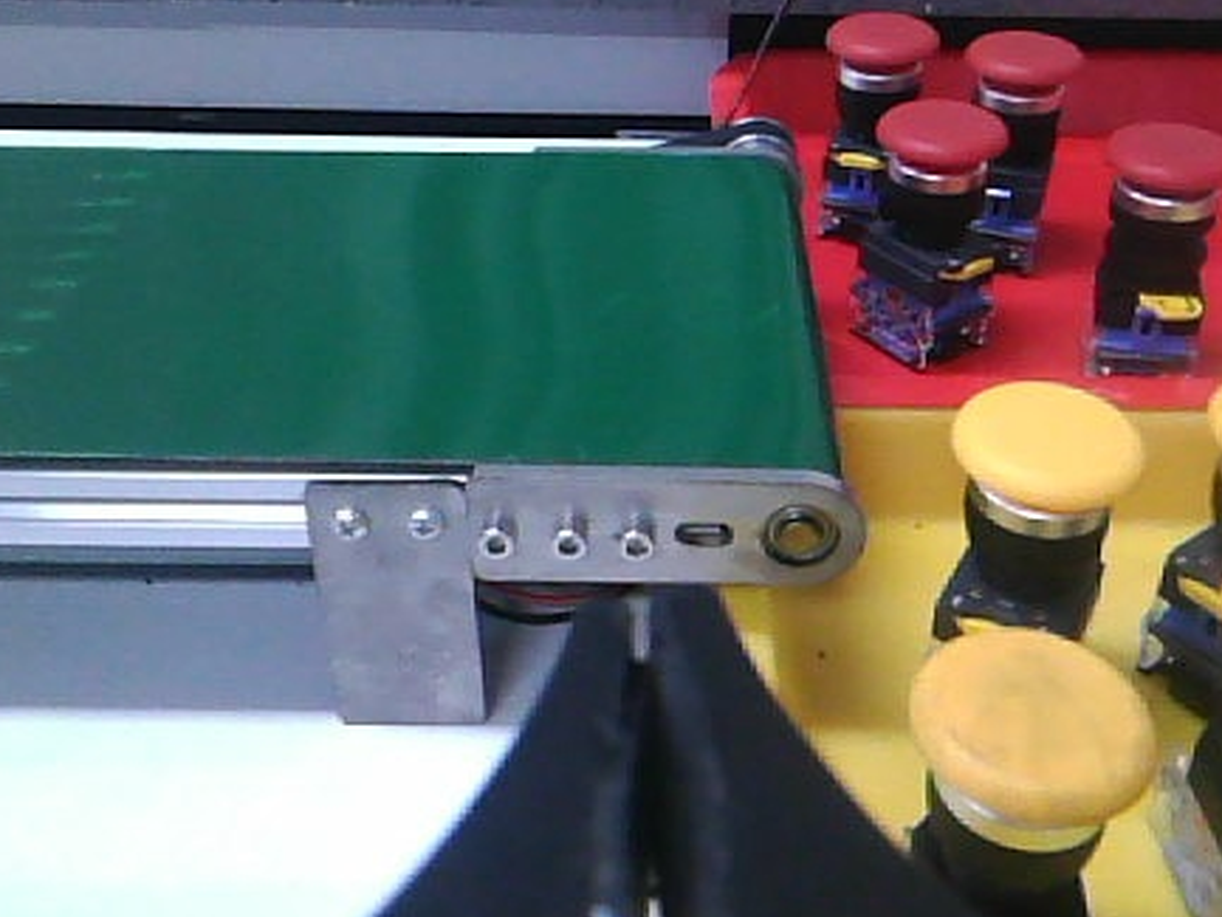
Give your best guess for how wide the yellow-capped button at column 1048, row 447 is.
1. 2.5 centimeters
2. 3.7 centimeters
2. 3.7 centimeters
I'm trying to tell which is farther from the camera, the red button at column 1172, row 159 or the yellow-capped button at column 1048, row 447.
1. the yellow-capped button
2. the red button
2. the red button
